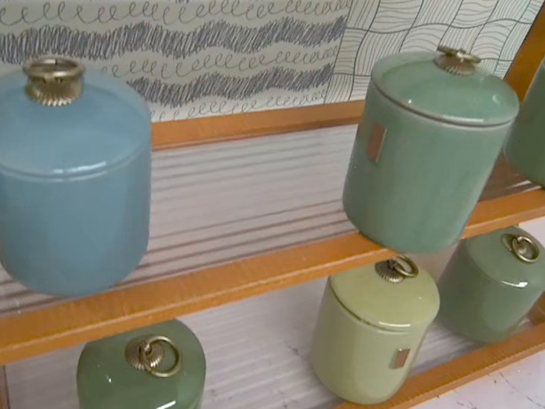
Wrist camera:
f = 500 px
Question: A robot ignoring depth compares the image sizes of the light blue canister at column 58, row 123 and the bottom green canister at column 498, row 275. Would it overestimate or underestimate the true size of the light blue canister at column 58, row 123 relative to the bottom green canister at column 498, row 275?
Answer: Overestimate

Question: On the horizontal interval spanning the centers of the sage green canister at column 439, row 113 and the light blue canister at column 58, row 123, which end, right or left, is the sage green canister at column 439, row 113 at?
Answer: Right

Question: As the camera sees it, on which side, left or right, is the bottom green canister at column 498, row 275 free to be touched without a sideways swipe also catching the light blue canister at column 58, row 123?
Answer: Right

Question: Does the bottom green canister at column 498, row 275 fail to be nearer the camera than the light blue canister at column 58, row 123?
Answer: Yes

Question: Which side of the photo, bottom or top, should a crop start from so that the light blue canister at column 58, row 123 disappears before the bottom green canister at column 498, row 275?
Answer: Top

